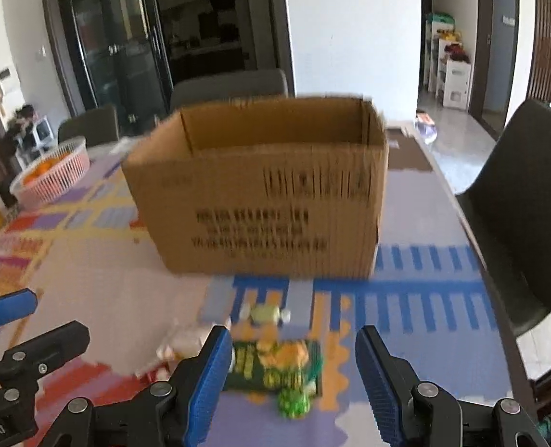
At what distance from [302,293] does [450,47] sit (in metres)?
3.733

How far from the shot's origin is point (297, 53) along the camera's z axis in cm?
120.8

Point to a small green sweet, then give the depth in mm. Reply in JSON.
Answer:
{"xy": [269, 314], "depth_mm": 266}

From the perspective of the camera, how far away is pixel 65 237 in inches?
17.34

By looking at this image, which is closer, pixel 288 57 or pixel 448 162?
pixel 288 57

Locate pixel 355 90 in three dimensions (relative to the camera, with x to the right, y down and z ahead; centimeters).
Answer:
(36.8, -64.1, 127.2)

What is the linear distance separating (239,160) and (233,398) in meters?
0.191

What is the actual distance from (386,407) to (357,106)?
0.308 metres

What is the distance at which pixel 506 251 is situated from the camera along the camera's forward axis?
1.822ft

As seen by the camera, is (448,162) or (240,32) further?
(448,162)

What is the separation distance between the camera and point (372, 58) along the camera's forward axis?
1155mm

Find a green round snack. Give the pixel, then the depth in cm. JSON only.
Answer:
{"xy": [294, 402], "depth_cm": 18.6}

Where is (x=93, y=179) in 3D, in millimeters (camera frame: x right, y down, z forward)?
(-438, -116, 611)

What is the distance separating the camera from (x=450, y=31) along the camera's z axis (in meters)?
2.637

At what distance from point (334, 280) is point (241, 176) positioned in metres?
0.147

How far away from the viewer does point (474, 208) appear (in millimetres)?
692

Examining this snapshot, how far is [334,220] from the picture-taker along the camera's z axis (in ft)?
0.791

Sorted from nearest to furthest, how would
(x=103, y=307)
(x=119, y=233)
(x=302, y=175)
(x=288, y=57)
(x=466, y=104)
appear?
(x=302, y=175)
(x=103, y=307)
(x=119, y=233)
(x=288, y=57)
(x=466, y=104)

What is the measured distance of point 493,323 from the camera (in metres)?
0.222

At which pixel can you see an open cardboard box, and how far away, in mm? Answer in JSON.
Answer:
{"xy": [269, 190], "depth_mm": 232}

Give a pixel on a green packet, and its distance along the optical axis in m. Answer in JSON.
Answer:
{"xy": [275, 363], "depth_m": 0.225}
